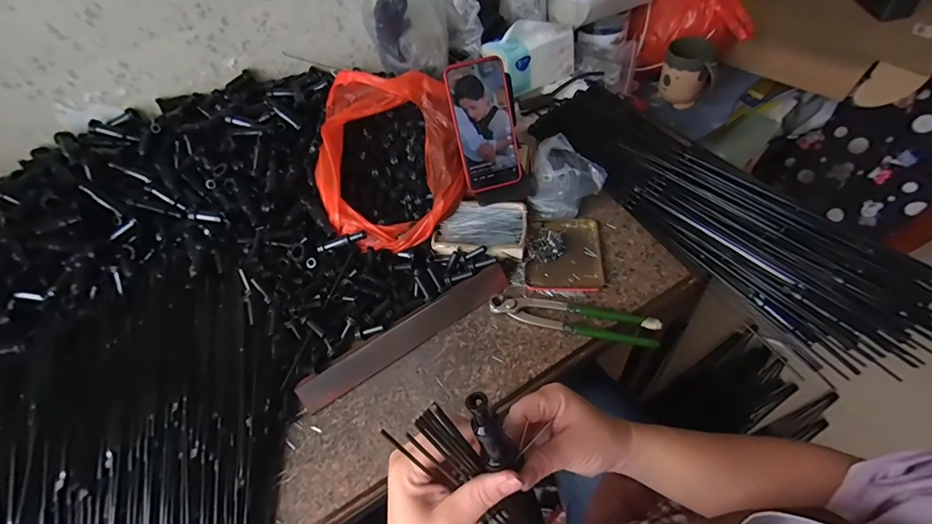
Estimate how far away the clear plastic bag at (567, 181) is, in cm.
60.2
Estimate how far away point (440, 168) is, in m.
0.512
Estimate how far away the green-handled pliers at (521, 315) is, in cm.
49.5
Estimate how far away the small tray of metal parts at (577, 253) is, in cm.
56.1
